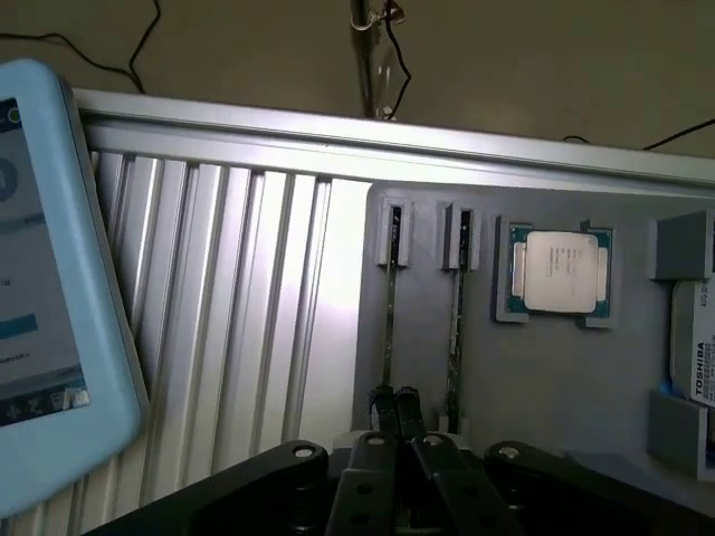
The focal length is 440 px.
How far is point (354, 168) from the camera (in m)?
0.256
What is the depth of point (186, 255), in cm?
26.1
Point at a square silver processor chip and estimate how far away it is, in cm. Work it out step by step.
Pixel: (560, 265)
Endpoints: (556, 231), (556, 312)
Size in the image = 312 - 231 = 81 px
Actual size ≈ 4.2 cm
Distance from the camera = focal length × actual size / size in the image = 440 × 4.2 / 81 = 22.8 cm
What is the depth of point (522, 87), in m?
1.096
